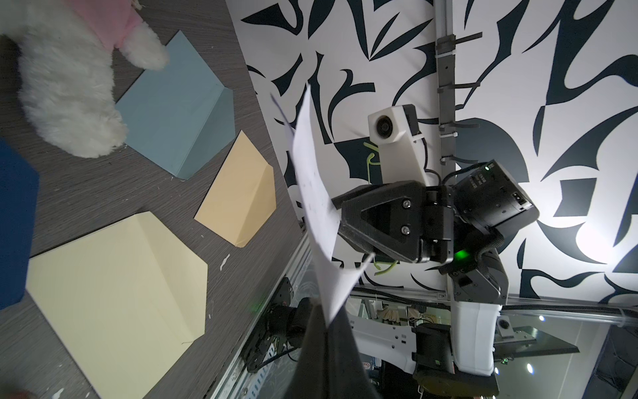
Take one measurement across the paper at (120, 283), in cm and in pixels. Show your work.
Physical span ≈ 21.5 cm
Edge pixels: (87, 234), (174, 362)
Span in the image = √((174 − 87)² + (362 − 234)²) = 155 px
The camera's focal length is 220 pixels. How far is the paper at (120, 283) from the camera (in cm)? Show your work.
Depth = focal length × physical span / span in the image = 220 × 21.5 / 155 = 30.5 cm
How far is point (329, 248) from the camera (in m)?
0.096
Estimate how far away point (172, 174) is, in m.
0.361
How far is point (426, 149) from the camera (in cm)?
55.9
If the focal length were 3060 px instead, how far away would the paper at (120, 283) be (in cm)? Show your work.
Depth = focal length × physical span / span in the image = 3060 × 21.5 / 155 = 424.5 cm
